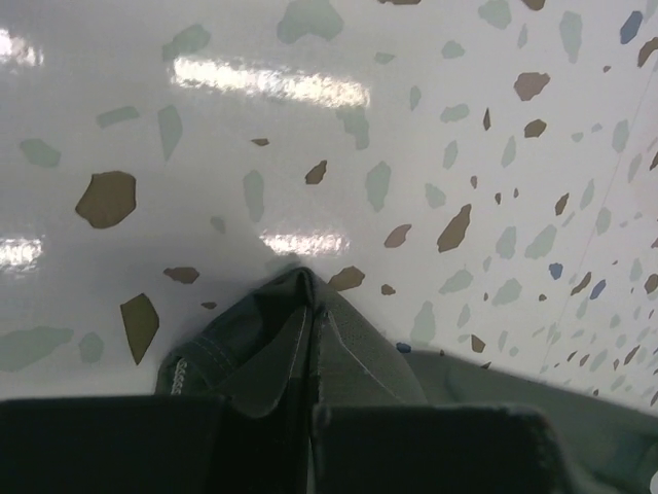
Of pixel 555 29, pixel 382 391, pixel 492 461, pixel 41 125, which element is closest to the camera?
pixel 492 461

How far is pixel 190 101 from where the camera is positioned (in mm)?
117

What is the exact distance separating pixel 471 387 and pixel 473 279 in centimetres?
7.1

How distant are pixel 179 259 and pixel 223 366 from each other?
39 mm

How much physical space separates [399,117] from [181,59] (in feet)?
0.255

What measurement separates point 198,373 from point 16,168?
79 millimetres

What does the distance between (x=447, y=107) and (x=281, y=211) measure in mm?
78

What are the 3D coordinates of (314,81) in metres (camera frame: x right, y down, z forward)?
(-0.007, -0.055, 0.131)

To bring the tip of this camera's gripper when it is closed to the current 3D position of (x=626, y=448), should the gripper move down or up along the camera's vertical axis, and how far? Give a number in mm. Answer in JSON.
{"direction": "down", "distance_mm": 171}

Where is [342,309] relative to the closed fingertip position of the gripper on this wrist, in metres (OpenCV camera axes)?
(0.011, -0.001, 0.012)

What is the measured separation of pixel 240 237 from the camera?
0.459ft

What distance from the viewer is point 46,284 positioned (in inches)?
4.65

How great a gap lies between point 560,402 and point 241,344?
270 millimetres

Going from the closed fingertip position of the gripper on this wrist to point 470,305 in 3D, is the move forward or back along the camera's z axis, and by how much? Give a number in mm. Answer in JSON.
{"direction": "forward", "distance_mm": 62}

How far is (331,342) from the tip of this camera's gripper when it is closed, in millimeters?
42

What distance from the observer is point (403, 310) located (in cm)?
18.9

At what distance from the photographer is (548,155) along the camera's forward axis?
0.195 meters

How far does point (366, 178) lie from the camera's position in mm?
154

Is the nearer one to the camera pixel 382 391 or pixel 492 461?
pixel 492 461

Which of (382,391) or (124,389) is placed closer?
(382,391)

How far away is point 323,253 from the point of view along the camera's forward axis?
0.157m

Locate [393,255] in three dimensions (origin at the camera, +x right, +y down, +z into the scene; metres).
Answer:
(0.025, 0.002, 0.174)

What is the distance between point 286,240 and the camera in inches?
5.84

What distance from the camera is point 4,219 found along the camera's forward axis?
4.25 inches

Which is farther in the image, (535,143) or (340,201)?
(535,143)

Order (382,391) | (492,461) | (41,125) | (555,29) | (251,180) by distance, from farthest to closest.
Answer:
(555,29)
(251,180)
(41,125)
(382,391)
(492,461)

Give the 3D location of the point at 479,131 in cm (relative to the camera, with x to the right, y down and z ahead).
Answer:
(6.1, -5.1, 17.0)
